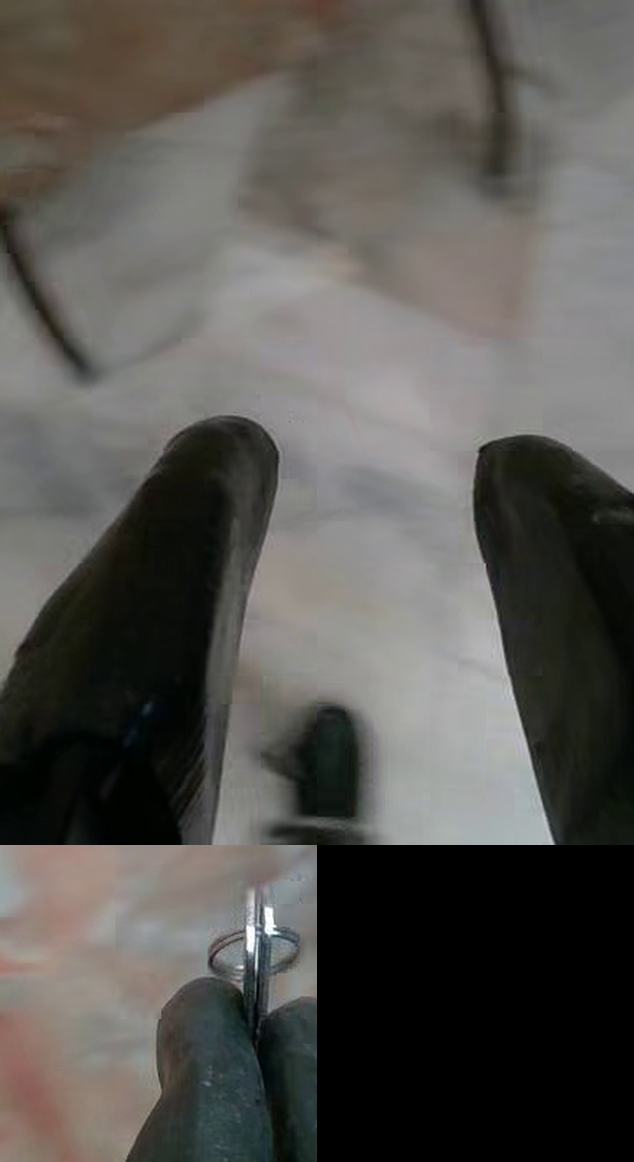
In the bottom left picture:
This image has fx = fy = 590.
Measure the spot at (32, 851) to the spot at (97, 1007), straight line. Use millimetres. ~81 millimetres
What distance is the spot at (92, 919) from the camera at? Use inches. Depth: 10.3 inches.
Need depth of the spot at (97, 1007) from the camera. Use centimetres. 28.4 centimetres, roughly.
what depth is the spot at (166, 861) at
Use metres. About 0.268 metres.
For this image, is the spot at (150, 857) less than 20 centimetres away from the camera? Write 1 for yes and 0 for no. 0
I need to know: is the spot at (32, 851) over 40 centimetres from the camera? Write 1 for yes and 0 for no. 0
